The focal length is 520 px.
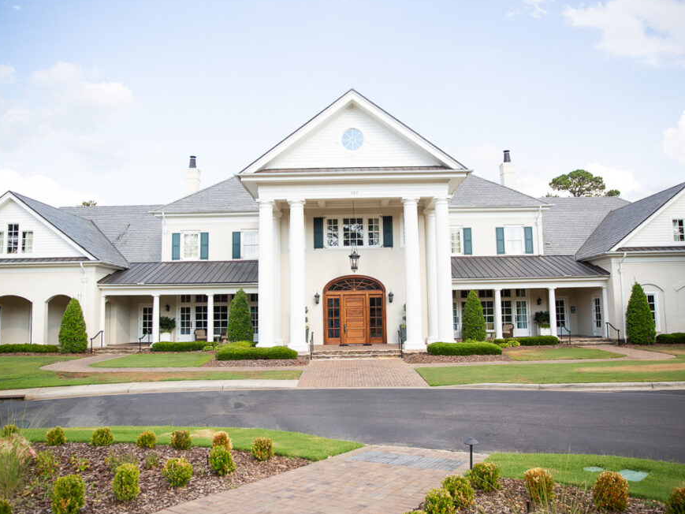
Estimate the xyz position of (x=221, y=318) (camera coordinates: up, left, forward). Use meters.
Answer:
(-3.35, 6.54, 28.44)

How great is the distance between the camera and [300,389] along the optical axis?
1479 centimetres

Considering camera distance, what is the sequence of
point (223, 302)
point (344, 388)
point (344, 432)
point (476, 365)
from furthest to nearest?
point (223, 302)
point (476, 365)
point (344, 388)
point (344, 432)

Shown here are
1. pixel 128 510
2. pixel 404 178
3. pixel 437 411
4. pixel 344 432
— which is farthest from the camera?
pixel 404 178

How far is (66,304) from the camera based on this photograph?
28591 mm

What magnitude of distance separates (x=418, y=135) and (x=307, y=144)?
4.78 m

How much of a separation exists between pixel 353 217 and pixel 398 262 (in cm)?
311

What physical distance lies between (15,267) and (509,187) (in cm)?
2825

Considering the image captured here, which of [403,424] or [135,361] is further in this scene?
[135,361]

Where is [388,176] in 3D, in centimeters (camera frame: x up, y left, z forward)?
(338, -191, 2194)

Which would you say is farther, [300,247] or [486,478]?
[300,247]

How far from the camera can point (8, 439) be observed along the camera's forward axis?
6648 mm

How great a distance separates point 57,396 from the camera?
14522 mm

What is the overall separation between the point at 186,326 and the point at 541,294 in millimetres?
19393

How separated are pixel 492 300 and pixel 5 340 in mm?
25743

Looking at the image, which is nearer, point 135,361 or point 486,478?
point 486,478

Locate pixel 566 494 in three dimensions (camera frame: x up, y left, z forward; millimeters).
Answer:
(-2522, -2376, 5565)

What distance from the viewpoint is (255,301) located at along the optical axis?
2775 cm

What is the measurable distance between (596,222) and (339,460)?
29.4m

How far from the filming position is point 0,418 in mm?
11116

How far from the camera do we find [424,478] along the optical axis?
639 cm

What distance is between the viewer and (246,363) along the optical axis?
19707 millimetres

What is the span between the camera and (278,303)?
24.1m
